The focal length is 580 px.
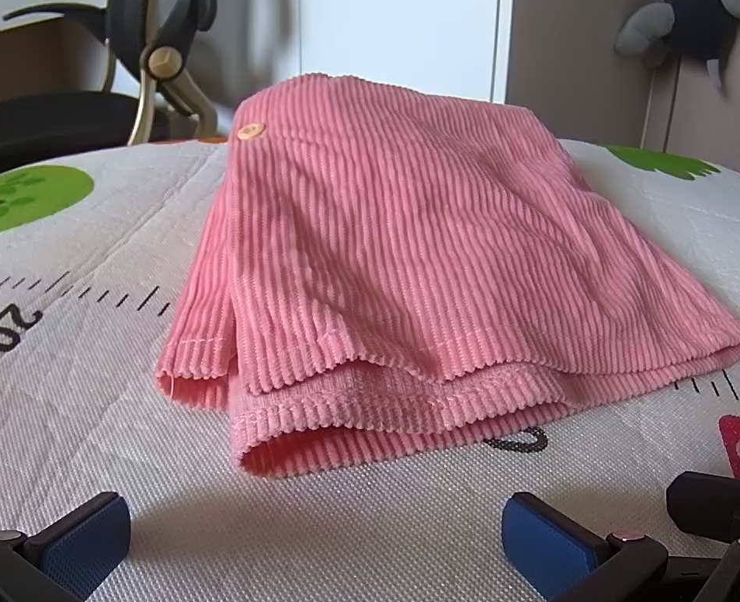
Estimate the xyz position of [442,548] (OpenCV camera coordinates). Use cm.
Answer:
(2.0, 6.5, 14.4)

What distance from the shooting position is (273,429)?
0.496 feet

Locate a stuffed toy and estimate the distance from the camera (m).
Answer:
[709,5], 0.762 m

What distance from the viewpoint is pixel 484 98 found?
2.296ft

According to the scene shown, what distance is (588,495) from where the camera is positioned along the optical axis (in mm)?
162

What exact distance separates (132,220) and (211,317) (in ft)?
0.48

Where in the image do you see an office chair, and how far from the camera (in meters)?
(158, 28), 0.801 meters

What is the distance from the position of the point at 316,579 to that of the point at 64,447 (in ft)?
0.30

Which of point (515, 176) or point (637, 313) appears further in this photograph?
point (515, 176)

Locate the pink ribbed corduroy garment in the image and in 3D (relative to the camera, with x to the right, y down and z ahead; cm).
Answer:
(414, 269), at (1.5, -1.1, 20.1)

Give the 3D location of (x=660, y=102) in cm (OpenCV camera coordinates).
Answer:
(56.6, -39.3, 98.5)

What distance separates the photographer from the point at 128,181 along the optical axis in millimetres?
339

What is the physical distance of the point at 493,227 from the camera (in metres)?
0.22

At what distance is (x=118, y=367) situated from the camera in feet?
0.64

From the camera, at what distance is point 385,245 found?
0.21m

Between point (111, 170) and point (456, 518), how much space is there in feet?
1.04

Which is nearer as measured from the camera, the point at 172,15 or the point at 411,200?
the point at 411,200

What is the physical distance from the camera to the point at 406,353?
0.573ft

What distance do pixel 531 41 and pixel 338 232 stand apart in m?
0.60

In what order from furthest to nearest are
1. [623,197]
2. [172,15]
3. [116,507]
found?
[172,15]
[623,197]
[116,507]
